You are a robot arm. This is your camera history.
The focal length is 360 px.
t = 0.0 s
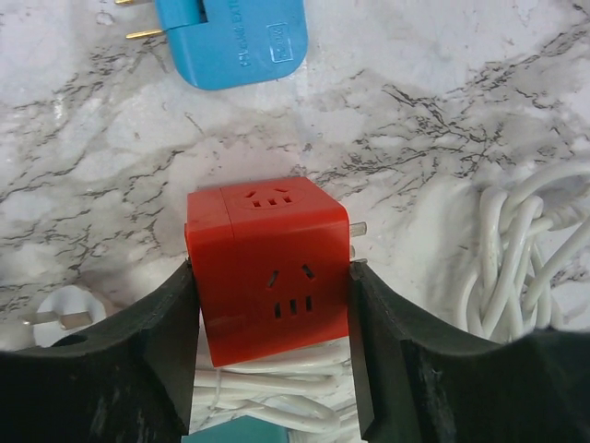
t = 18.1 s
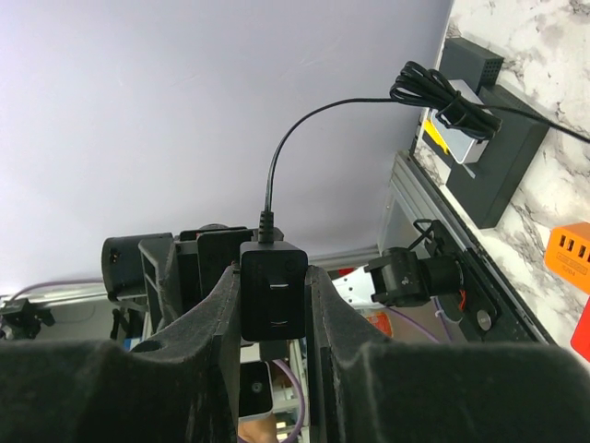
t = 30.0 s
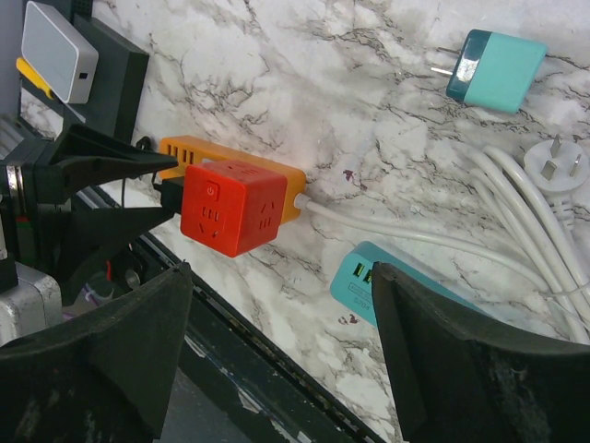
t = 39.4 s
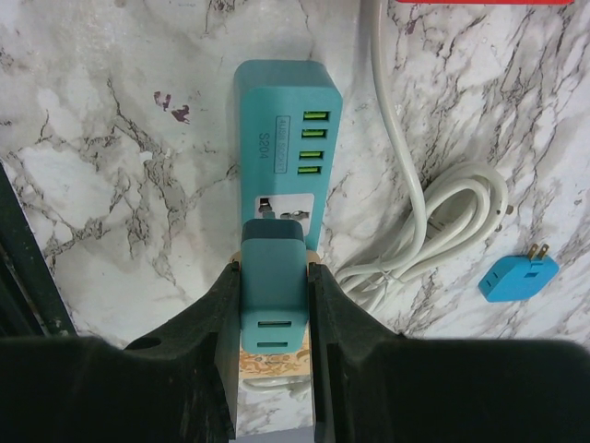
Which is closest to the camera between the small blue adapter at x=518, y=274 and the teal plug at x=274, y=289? the teal plug
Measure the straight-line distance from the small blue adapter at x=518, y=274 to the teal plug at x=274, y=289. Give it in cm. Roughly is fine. ~30 cm
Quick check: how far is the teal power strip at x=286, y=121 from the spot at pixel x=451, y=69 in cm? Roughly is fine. ~10 cm
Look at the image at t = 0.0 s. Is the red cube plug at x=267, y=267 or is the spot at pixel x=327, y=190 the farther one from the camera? the spot at pixel x=327, y=190
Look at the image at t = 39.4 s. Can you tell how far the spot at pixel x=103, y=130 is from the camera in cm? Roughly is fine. ~19 cm
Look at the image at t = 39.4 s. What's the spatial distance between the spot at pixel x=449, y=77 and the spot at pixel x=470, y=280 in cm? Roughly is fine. ~23 cm
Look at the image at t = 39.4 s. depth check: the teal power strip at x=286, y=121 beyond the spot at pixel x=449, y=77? no
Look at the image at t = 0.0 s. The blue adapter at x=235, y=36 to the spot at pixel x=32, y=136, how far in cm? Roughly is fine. ~10 cm
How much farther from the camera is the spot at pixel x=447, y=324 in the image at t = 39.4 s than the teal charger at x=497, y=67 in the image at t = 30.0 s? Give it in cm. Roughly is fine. 21 cm
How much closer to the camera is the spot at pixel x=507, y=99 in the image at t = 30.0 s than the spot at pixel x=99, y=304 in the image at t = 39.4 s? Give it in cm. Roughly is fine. 6 cm
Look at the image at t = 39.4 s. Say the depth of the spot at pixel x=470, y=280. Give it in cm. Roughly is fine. ~36 cm
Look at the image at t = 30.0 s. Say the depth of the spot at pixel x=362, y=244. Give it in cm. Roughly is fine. ~31 cm
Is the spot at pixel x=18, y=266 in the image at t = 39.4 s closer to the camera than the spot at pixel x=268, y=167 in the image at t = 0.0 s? no
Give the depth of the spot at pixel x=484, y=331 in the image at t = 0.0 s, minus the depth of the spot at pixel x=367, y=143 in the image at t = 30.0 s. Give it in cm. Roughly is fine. -8 cm
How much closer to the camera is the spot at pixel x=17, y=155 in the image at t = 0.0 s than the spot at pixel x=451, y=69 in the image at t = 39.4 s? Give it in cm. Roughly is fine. 5 cm
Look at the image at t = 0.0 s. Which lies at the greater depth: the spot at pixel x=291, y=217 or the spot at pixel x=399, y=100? the spot at pixel x=399, y=100
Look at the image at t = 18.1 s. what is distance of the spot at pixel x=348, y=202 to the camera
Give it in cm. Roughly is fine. ~84 cm
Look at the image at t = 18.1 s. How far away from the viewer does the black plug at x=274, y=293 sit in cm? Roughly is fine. ~13 cm
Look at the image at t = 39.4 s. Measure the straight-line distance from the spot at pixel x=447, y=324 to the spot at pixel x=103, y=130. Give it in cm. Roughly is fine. ~40 cm
